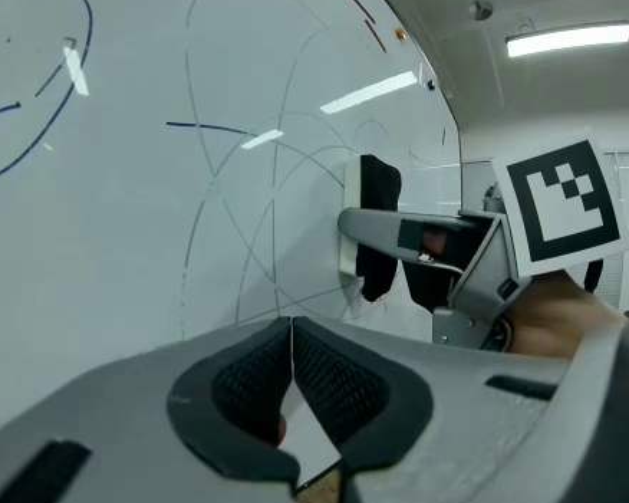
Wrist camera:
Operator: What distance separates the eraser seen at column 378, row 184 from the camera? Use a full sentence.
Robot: From where the picture was taken, the eraser seen at column 378, row 184 is about 19.0 cm away.
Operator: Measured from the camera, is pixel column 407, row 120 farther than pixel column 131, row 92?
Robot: yes
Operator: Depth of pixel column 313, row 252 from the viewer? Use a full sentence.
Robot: Pixel column 313, row 252 is at a depth of 18.7 cm.
